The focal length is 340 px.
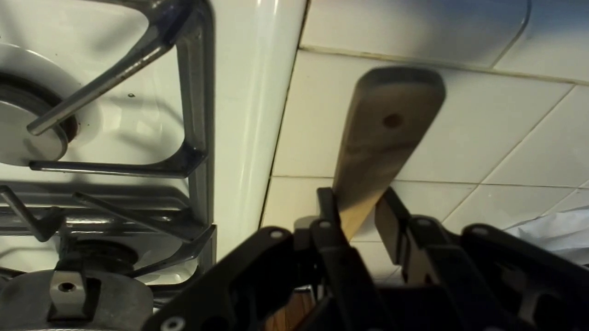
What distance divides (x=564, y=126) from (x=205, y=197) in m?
0.297

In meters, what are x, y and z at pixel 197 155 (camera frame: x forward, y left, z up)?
(0.243, 0.072, 0.009)

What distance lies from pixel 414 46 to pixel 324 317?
0.560 ft

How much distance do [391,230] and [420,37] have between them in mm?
119

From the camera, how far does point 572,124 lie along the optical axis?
265mm

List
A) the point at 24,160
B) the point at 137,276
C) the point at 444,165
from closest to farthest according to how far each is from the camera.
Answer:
the point at 24,160 < the point at 444,165 < the point at 137,276

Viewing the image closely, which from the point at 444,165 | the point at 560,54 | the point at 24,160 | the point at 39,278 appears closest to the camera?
the point at 560,54

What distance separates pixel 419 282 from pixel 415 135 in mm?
48

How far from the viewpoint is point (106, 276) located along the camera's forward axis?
33.5cm

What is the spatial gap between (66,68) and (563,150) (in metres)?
0.390

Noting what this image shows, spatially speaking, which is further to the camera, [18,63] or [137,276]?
[137,276]

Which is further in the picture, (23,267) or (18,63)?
(23,267)

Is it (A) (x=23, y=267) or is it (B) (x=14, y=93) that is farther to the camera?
(A) (x=23, y=267)

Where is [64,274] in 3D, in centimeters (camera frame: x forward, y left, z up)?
(21.9, 15.1, -6.9)

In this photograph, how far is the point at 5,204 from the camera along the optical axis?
0.296 m

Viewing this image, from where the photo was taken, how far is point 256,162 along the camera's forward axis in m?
0.269

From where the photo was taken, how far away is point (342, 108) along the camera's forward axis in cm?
23.2

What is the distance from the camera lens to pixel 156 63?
22.5 cm

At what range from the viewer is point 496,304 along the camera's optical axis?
77 mm

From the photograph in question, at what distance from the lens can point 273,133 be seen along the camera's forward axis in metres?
0.246

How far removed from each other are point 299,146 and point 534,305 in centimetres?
18.0

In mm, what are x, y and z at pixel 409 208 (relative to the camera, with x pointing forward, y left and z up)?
(341, -114, -41)

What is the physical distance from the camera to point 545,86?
0.760 feet
